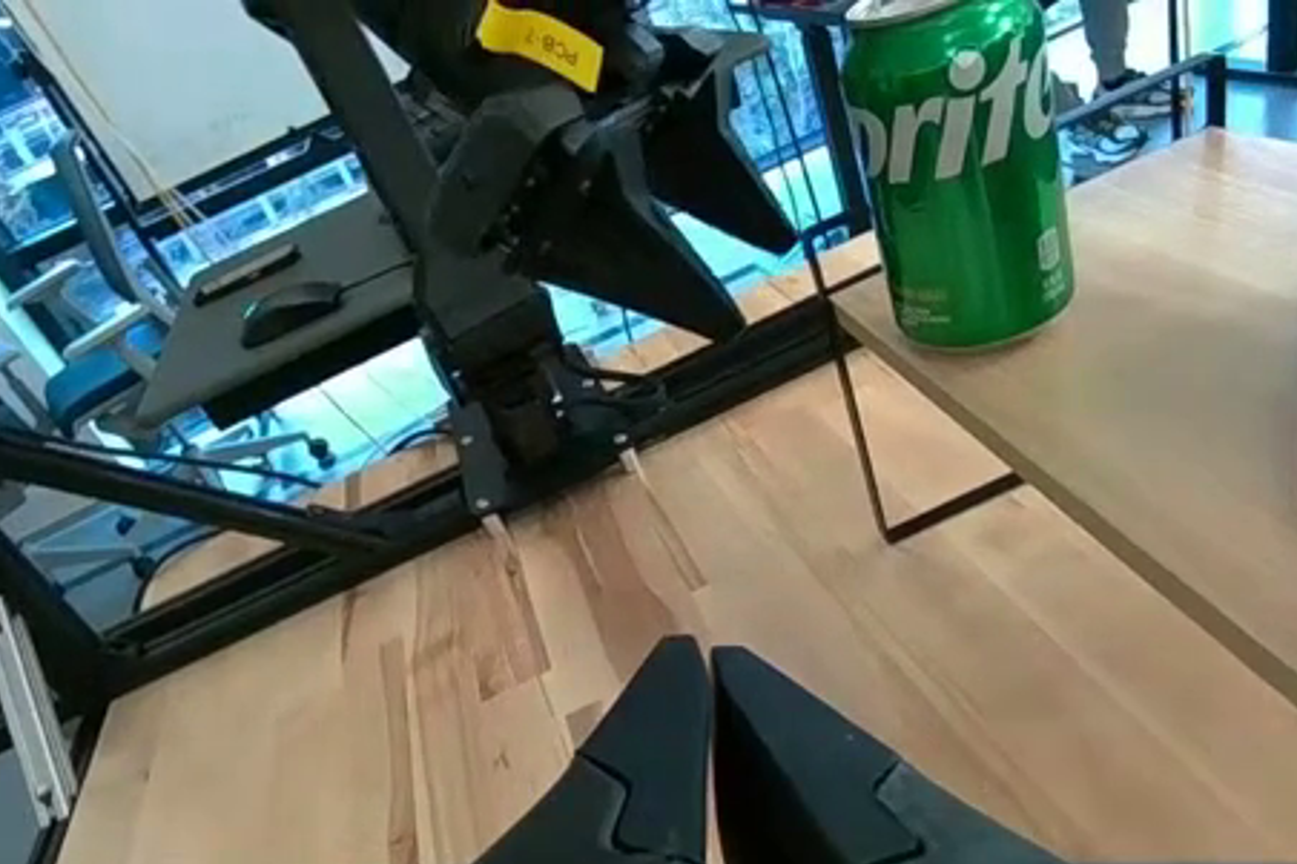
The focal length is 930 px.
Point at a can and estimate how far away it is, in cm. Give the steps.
Pixel: (948, 81)
Endpoints: (867, 181), (1056, 160)
Size in pixels = √((1056 - 867)² + (181 - 160)²) = 190 px
True size ≈ 6.3 cm
Distance = focal length · true size / size in pixels = 930 · 6.3 / 190 = 30.8 cm
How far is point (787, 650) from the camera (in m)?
0.471
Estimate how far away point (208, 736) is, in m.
0.590
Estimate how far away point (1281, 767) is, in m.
0.336
